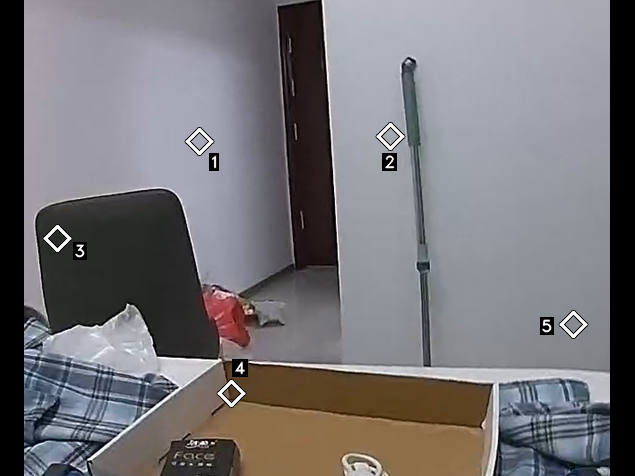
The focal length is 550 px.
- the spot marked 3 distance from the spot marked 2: 0.88 meters
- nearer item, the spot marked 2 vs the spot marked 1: the spot marked 2
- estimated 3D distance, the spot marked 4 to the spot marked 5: 1.18 meters
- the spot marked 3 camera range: 1.12 meters
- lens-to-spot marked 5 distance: 1.36 meters
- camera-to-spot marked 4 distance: 0.48 meters
